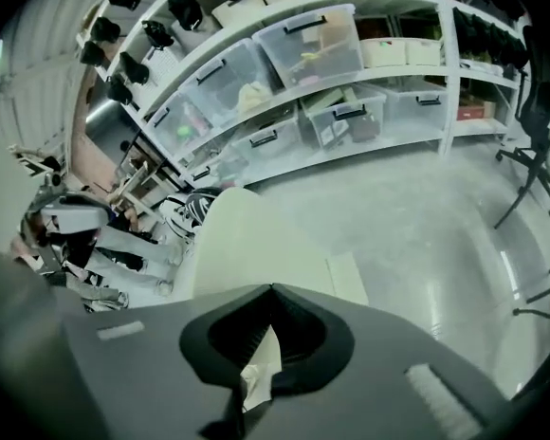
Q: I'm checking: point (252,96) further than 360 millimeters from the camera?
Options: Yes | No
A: Yes
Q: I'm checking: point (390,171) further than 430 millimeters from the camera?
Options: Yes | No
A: Yes
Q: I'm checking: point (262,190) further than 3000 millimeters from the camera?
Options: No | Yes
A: No
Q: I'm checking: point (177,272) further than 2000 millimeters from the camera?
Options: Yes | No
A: No
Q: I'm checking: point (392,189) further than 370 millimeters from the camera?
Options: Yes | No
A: Yes
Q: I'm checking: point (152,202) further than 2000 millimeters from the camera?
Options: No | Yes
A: Yes
